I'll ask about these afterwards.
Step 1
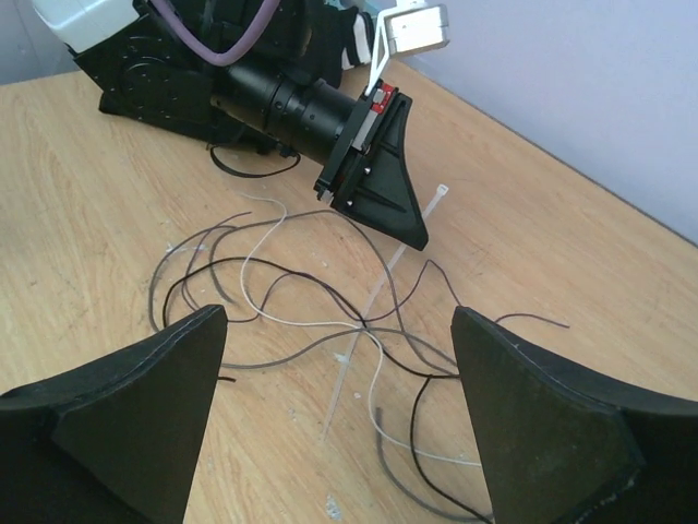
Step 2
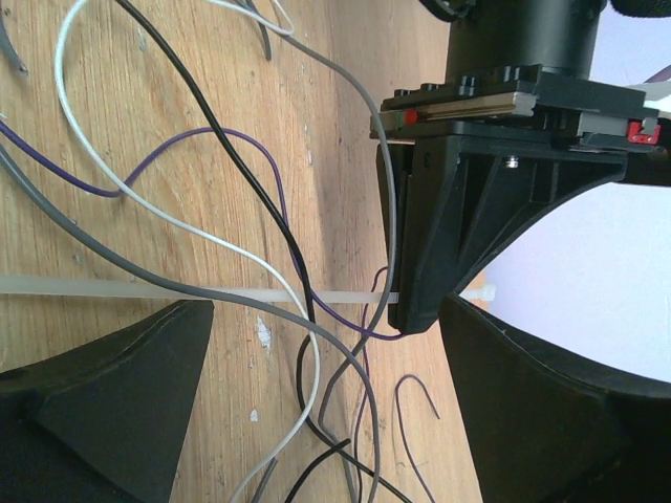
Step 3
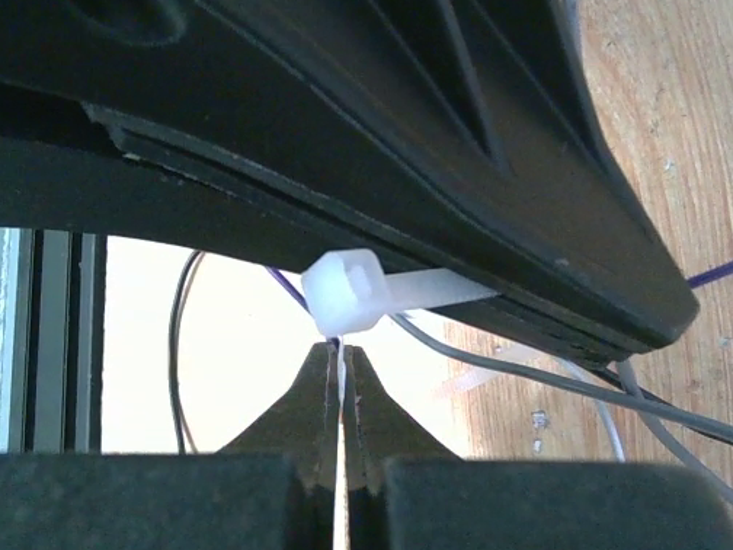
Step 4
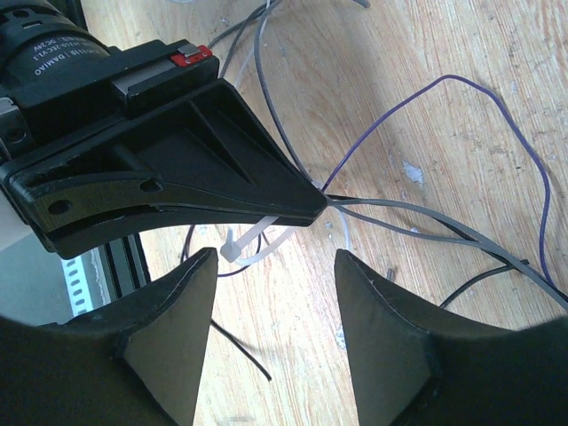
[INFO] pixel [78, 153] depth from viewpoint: 12.6 cm
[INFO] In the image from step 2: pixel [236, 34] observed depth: 19.8 cm
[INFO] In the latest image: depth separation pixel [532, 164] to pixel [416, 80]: 2.7 cm
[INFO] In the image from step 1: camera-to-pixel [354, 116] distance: 30.1 cm
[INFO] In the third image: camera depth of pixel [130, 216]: 7.0 cm
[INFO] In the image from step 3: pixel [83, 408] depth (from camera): 24.8 cm
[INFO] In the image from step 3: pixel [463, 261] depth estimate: 7.1 cm
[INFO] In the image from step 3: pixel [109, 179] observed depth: 6.4 cm
